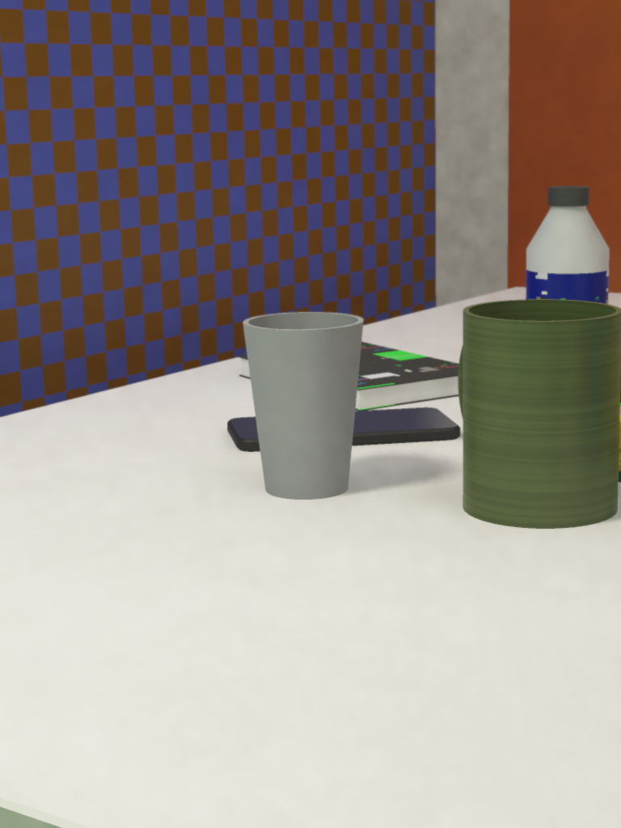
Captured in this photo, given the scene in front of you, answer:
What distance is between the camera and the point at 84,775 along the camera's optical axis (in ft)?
1.698

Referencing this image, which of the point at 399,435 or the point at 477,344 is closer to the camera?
the point at 477,344

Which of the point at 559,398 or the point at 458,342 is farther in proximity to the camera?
the point at 458,342

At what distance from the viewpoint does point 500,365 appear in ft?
2.569

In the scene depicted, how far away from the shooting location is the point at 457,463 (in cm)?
93.1

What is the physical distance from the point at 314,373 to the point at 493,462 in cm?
11.1

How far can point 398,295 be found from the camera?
1.745 m

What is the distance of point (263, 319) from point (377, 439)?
5.62 inches

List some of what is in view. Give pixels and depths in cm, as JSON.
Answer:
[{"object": "mug", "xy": [540, 411], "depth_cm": 78.0}]

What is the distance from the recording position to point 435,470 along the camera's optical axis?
0.917m

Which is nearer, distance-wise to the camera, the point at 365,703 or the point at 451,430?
the point at 365,703

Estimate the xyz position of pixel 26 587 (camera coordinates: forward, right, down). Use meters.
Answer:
(0.715, -0.132, 0.080)

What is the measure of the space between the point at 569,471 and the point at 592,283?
14.25 inches

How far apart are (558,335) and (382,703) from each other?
10.44 inches

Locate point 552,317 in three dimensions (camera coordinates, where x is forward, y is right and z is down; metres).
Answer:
(0.847, 0.133, -0.053)

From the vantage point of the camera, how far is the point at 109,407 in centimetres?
111.5

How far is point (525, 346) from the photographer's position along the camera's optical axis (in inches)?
30.49

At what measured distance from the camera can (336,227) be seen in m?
1.627
